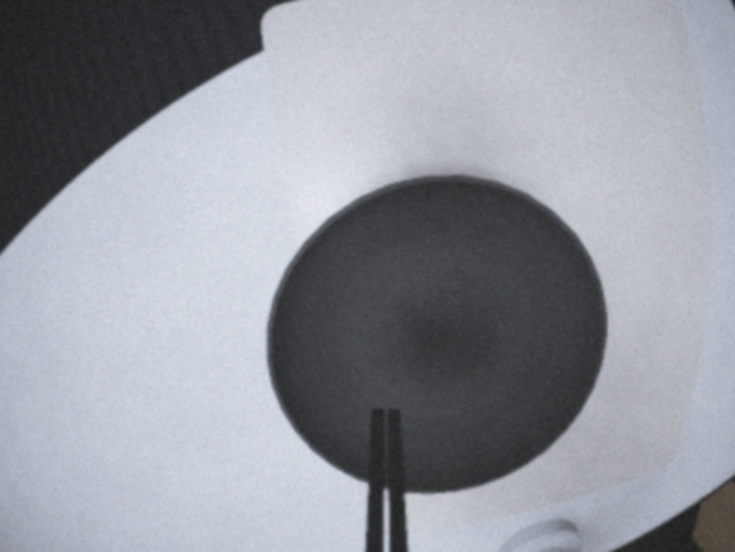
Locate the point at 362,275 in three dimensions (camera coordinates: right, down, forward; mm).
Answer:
(-3, -1, 227)

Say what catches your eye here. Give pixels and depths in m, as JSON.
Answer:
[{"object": "bowl", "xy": [438, 331], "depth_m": 0.239}]

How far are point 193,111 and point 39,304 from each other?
22.2 cm

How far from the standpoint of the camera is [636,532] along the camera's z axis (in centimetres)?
29.4

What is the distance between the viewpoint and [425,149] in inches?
8.57

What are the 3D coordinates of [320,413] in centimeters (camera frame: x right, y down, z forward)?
(-3.0, 8.4, 22.5)

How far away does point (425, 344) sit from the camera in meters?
0.241

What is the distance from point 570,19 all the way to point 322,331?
26.3 centimetres

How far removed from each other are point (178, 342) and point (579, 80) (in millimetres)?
329

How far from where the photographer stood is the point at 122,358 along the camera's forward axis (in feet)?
0.851

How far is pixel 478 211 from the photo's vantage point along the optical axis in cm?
20.0

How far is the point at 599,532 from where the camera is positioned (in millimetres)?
291

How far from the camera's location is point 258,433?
0.879ft

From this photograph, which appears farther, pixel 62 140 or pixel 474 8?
pixel 62 140

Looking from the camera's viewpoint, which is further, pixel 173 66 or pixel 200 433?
pixel 173 66

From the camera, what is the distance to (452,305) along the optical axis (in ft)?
0.770

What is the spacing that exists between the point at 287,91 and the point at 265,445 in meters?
0.251
